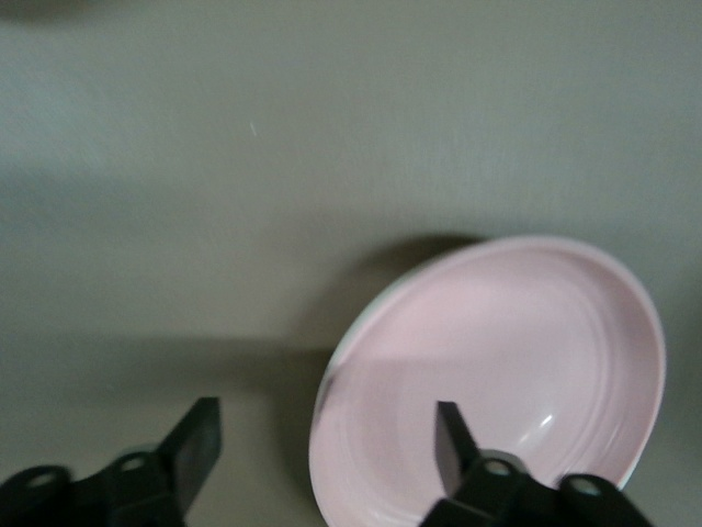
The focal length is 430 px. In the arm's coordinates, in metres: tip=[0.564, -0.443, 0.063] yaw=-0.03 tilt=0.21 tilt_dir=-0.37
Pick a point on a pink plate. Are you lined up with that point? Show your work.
Pink plate: at (534, 332)
Spot straight below the gripper: (319, 396)
Gap right in the picture ~ 0.117 m
Gap up in the picture ~ 0.018 m
Picture right, in the arm's axes = (cos(yaw), sin(yaw)) = (cos(-0.03), sin(-0.03)) = (1.000, -0.030)
Picture up, in the arm's axes = (-sin(yaw), cos(yaw)) = (0.030, 1.000)
Move = gap right * picture right + gap up * picture up = 0.117 * (1.000, -0.030) + 0.018 * (0.030, 1.000) = (0.118, 0.014) m
New position = tip + move = (0.564, -0.443) + (0.118, 0.014) = (0.682, -0.429) m
Distance to move = sqrt(0.118**2 + 0.014**2) = 0.119 m
Lined up (within 0.02 m)? 0.119 >= 0.02, so no
